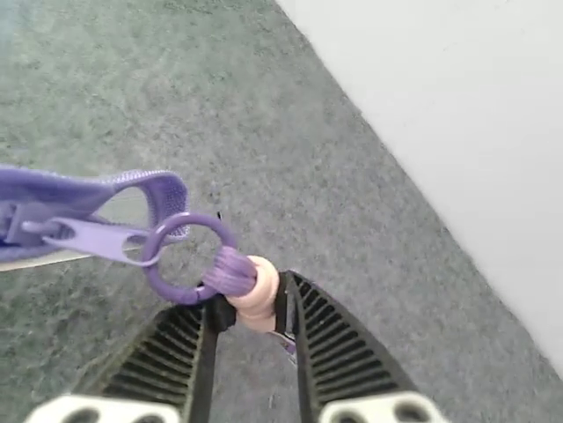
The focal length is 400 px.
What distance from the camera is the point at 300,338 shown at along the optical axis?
0.10m

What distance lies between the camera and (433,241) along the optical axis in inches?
17.27

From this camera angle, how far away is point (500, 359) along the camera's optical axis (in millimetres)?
419

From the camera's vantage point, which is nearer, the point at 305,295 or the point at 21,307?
the point at 305,295

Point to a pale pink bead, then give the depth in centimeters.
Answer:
[259,295], 11.5 centimeters

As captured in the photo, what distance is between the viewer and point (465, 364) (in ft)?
1.31

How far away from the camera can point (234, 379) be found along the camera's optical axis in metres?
0.30

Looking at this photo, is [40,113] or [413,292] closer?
[40,113]

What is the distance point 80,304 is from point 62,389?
0.06m

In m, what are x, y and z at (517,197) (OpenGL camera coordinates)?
(0.229, 0.014, -0.402)

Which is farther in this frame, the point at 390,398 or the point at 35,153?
the point at 35,153

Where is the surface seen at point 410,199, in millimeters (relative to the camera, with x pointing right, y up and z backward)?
(135, 14, -448)

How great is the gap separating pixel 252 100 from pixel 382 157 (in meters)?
0.16

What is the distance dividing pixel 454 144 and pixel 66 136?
0.36 metres

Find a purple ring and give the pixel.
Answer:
(181, 259)

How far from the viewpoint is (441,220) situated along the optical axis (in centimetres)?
45.5

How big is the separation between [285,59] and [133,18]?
0.525 ft

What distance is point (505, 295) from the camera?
17.85 inches

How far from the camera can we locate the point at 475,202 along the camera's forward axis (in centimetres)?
43.3
